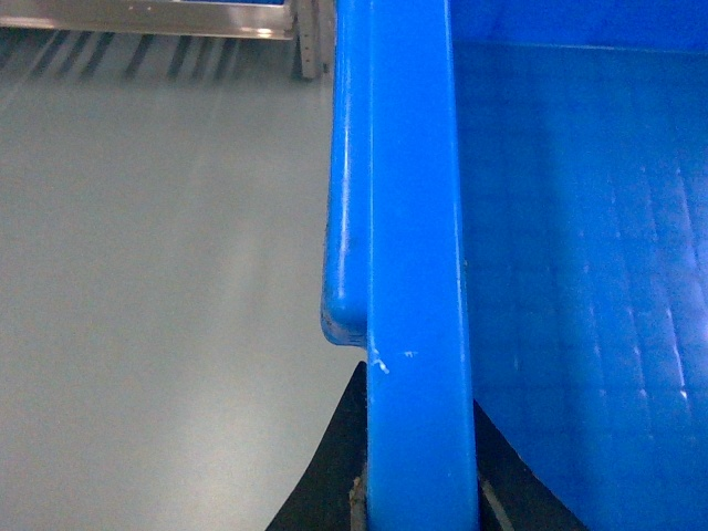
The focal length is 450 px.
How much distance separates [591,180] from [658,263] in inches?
2.30

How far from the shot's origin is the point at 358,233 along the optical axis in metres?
0.072

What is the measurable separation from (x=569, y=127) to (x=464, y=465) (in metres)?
0.245

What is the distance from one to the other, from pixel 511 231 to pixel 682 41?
0.179m

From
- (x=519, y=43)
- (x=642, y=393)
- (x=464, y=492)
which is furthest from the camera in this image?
(x=519, y=43)

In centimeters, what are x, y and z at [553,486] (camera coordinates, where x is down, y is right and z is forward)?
(10.6, 9.6, 22.5)

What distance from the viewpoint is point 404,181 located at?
72 mm

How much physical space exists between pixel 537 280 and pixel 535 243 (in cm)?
2.1

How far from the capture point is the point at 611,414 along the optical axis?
21.4 centimetres

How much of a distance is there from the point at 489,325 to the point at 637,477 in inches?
3.85

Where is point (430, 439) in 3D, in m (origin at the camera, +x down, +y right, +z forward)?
(0.023, 0.010, 0.063)

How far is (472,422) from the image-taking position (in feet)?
0.213

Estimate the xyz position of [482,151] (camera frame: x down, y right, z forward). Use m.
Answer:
(-0.074, 0.071, 0.264)

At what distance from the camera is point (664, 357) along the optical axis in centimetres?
22.5

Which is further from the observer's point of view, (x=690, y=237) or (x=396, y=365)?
(x=690, y=237)

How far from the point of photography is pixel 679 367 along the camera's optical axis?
0.232m

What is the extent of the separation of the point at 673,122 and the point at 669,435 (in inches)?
7.30

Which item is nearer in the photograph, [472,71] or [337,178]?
[337,178]

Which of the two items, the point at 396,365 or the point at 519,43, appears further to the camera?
the point at 519,43

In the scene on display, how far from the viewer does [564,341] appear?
21.9 centimetres

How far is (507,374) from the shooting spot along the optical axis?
23.6 centimetres

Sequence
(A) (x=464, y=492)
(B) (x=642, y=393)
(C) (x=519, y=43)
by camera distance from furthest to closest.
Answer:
(C) (x=519, y=43) > (B) (x=642, y=393) > (A) (x=464, y=492)

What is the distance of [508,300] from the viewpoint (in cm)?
24.1
